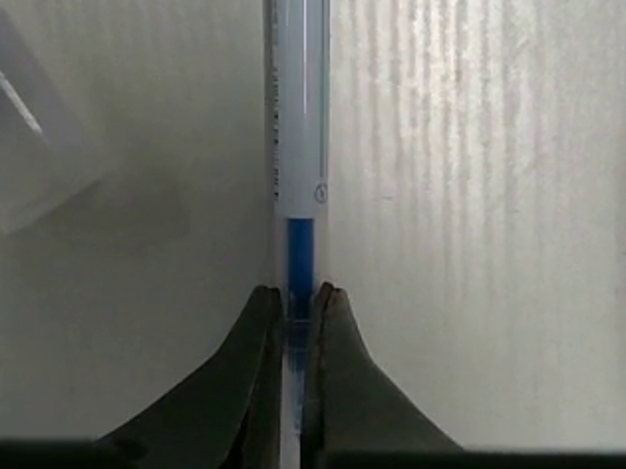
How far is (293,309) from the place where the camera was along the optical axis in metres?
0.13

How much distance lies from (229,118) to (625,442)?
106 millimetres

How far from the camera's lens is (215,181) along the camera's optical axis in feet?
0.48

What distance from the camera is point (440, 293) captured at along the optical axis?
6.08 inches

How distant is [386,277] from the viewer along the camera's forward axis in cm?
15.3

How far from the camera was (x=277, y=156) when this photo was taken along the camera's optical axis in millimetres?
145

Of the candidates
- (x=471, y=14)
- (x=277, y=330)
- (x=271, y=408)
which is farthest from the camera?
(x=471, y=14)

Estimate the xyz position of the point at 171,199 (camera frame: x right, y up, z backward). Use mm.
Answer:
(-27, 7, -148)

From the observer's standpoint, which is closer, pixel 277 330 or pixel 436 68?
pixel 277 330

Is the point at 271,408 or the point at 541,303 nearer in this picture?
the point at 271,408

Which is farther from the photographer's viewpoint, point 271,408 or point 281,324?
point 281,324

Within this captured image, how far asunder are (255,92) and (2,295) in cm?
6.2

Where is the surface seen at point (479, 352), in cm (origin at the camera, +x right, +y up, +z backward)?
(3.4, -2.4, -15.7)

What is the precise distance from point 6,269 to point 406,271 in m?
0.08

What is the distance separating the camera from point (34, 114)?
0.14 m

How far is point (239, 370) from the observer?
3.98 inches

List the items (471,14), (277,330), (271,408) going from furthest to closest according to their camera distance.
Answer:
(471,14)
(277,330)
(271,408)

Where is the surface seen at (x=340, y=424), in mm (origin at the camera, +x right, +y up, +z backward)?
(3, -20, -84)

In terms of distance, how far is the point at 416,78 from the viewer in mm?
145

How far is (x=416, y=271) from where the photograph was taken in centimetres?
15.3

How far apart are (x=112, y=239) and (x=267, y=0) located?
53 mm

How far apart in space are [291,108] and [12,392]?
78 mm

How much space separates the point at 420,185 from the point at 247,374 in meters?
0.06
